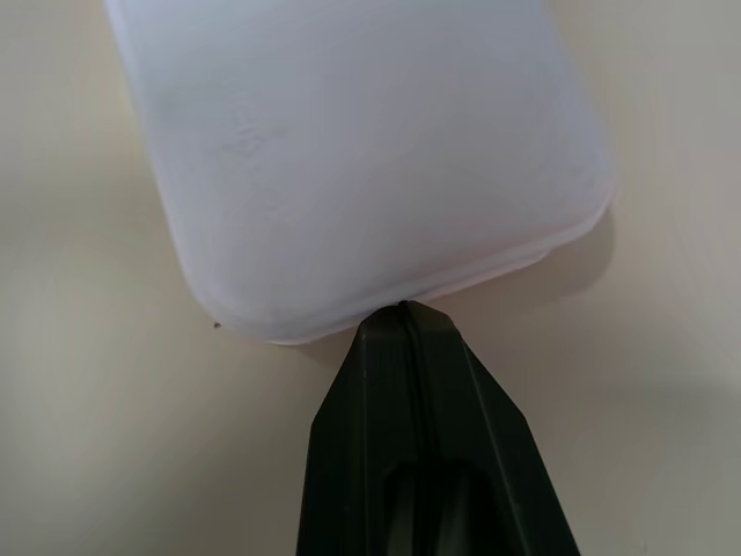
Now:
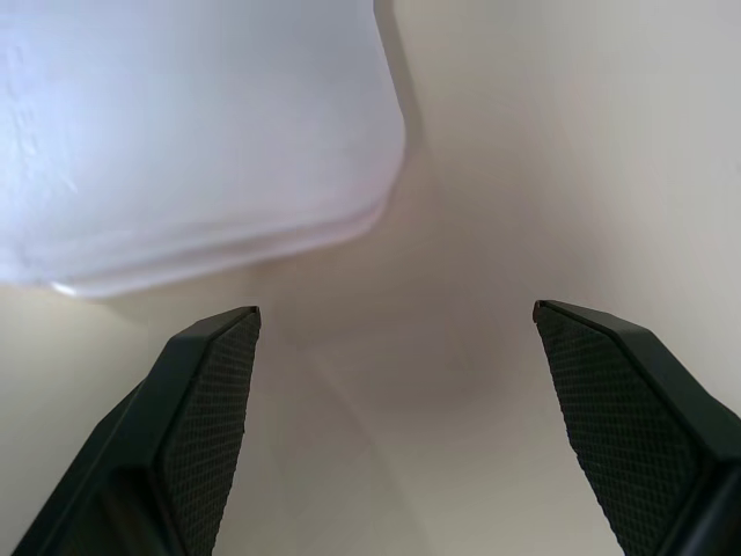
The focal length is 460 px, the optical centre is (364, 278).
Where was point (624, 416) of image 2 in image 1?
on the gripper
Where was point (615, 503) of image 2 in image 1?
on the gripper
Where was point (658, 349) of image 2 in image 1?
on the gripper
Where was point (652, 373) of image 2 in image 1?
on the gripper
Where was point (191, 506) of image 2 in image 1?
on the gripper
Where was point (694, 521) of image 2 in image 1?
on the gripper
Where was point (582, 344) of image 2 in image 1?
on the gripper
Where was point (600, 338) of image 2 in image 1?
on the gripper
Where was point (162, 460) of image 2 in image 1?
on the gripper
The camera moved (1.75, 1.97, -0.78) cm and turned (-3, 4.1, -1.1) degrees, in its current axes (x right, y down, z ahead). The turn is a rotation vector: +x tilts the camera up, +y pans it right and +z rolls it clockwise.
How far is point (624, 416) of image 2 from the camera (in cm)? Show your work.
In image 1: it moves with the camera, so can't triangulate
Depth ≈ 7.1 cm
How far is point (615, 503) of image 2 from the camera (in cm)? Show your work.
In image 1: it moves with the camera, so can't triangulate
Depth ≈ 7.1 cm
